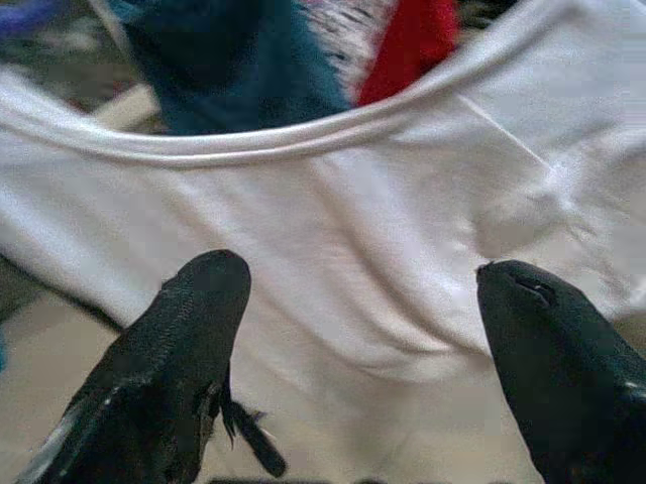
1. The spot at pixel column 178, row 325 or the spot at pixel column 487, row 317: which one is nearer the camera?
The spot at pixel column 178, row 325
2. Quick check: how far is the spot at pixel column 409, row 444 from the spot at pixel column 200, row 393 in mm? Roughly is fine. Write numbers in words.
Eight hundred eighty-four millimetres
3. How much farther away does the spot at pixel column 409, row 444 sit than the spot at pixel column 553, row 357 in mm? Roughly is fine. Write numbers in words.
Seven hundred sixty-eight millimetres
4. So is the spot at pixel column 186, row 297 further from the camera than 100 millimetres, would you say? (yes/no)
No
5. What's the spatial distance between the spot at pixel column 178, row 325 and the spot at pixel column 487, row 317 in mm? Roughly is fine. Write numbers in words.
Sixty-nine millimetres
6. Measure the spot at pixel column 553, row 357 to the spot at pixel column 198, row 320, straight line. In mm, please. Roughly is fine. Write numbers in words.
Sixty-two millimetres
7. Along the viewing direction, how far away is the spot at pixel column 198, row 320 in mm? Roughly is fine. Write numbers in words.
Seventy-two millimetres
